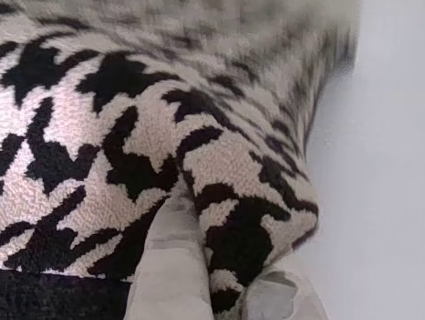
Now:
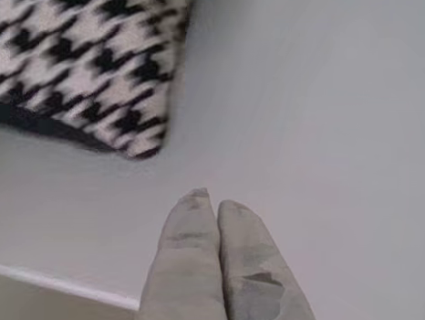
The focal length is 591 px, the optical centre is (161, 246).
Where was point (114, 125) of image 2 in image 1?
out of view
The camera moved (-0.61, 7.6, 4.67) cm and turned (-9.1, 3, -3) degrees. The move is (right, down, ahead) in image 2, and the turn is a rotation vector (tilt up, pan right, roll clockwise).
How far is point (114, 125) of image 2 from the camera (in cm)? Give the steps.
Same point in image 1: out of view, so can't triangulate
Estimated depth: about 23.3 cm
